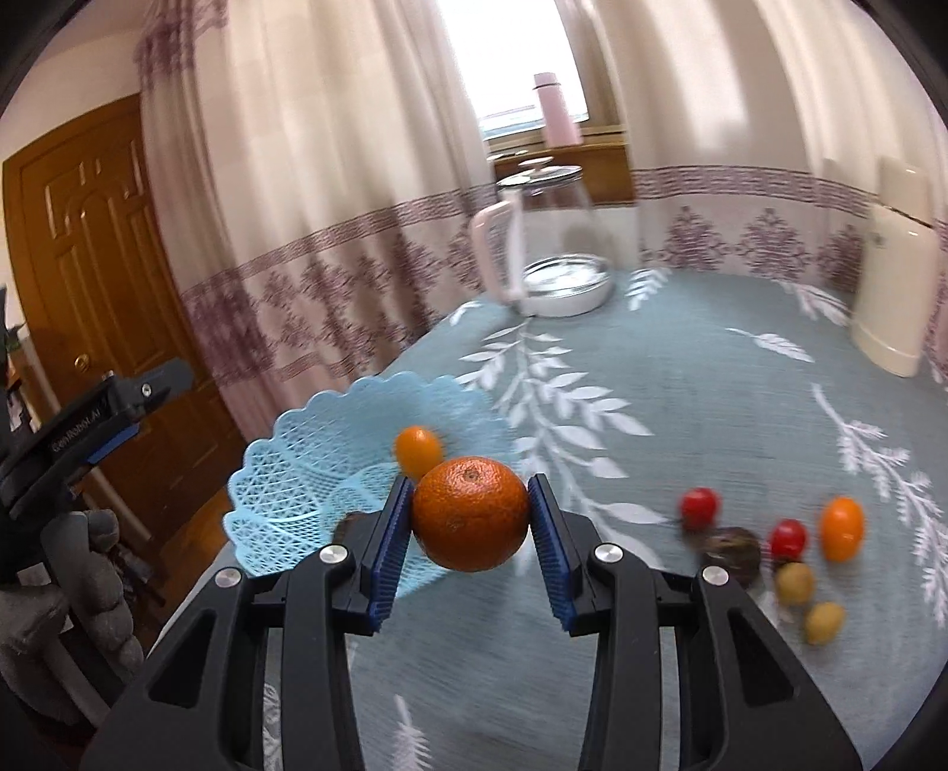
- far object the light blue lattice basket vs the orange fruit at <472, 504>: The light blue lattice basket
- the orange fruit at <472, 504> aperture needed: 3.6 cm
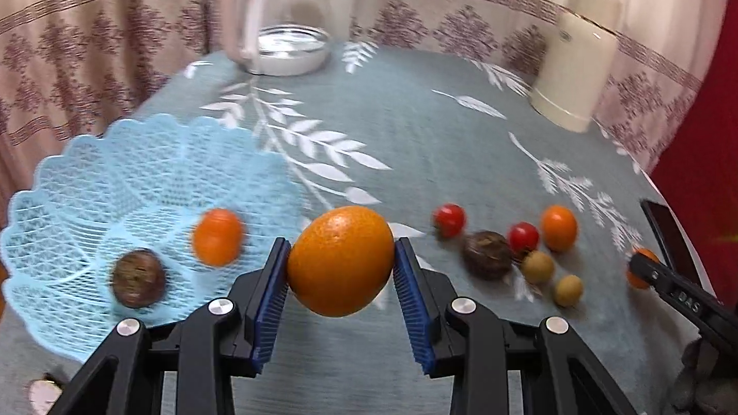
- far object the smooth orange at <341, 258> vs the small orange at <218, 233>: The small orange
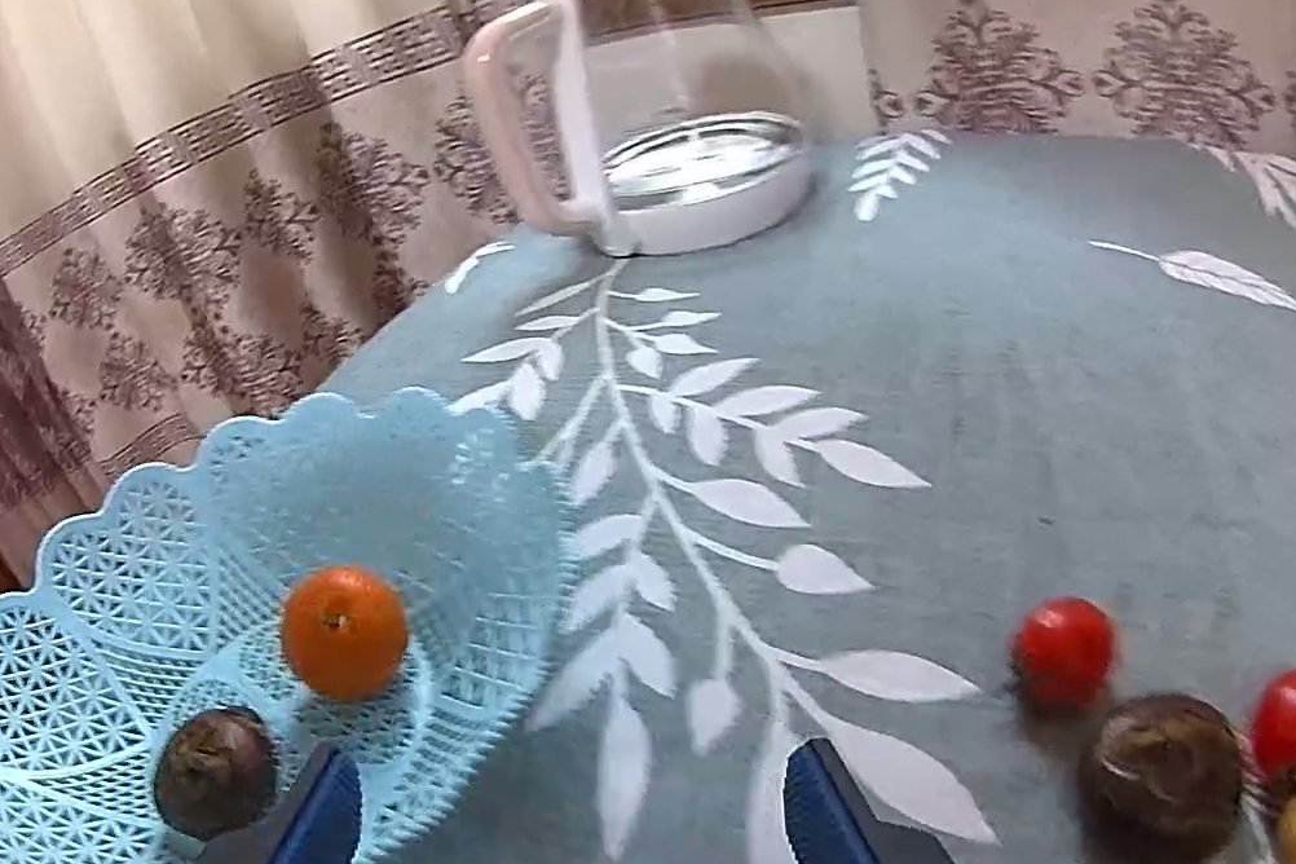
- far object the light blue lattice basket vs the orange at <345, 621>: The light blue lattice basket
